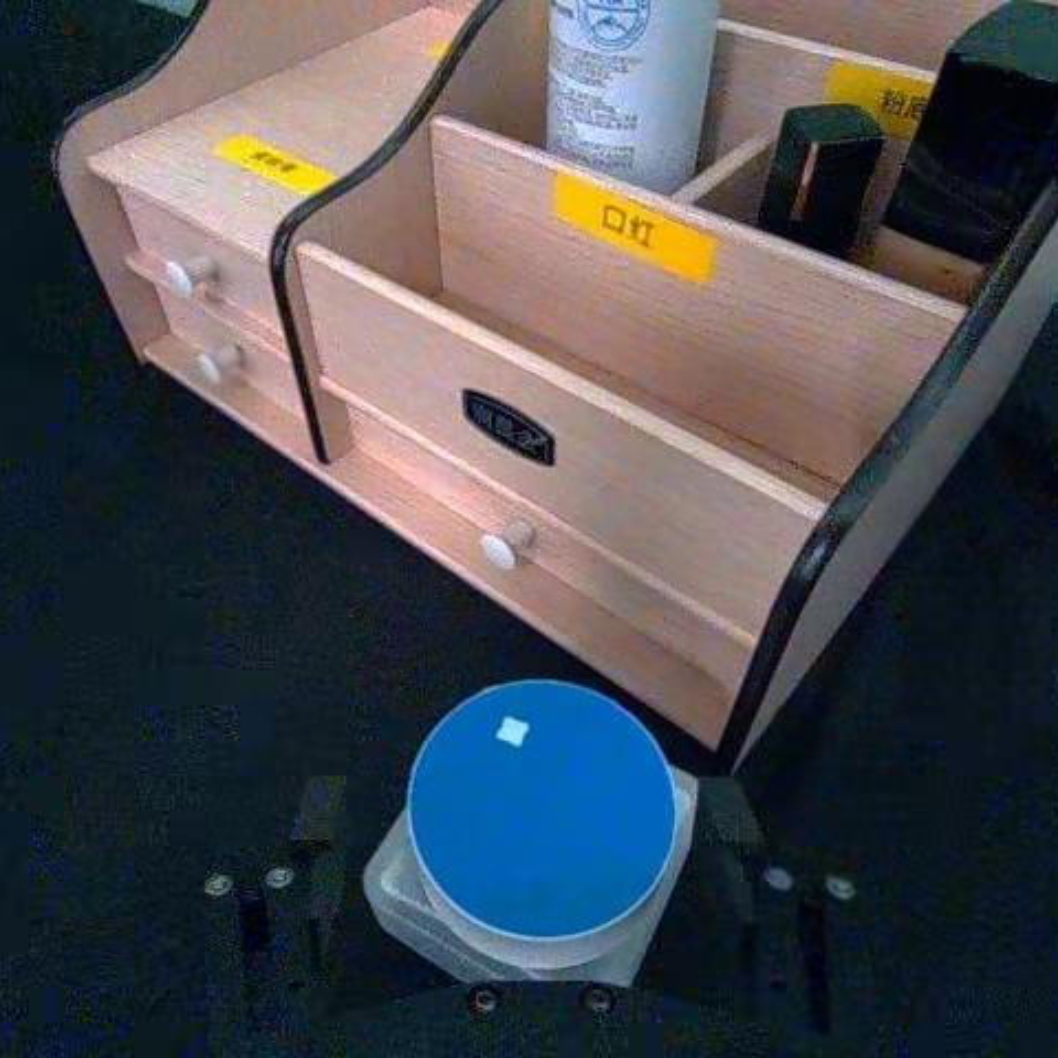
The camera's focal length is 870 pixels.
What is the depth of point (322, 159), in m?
0.287
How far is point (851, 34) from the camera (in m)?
0.267
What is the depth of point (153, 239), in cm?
30.7
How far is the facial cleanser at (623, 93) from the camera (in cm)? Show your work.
Physical size ≈ 4.3 cm
Opposite edges: (547, 91), (705, 97)
Apparent size = √((705 − 547)² + (97 − 91)²) = 158 px
Depth = focal length × physical size / apparent size = 870 × 4.3 / 158 = 23.7 cm
